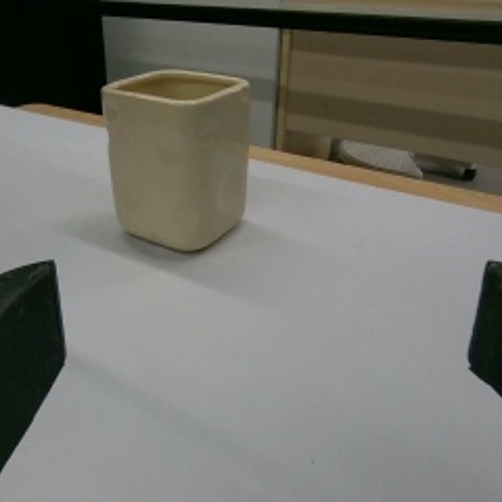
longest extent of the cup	13.4 cm
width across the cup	9.5 cm
